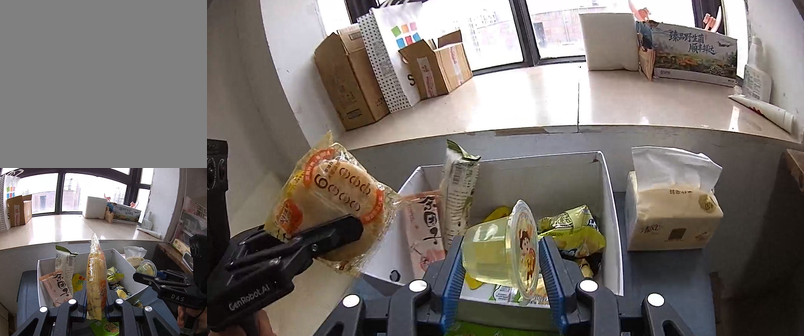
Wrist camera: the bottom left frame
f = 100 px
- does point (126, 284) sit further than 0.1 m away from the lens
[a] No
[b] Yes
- [b] Yes
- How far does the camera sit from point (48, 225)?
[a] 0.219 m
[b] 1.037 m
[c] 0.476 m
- [c] 0.476 m
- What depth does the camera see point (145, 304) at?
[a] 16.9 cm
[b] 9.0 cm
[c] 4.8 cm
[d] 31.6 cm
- [d] 31.6 cm
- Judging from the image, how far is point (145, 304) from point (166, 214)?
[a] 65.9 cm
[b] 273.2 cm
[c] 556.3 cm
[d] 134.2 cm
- [a] 65.9 cm
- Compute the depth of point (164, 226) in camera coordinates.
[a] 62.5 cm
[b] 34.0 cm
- [a] 62.5 cm
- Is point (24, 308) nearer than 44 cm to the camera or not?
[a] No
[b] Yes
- [b] Yes
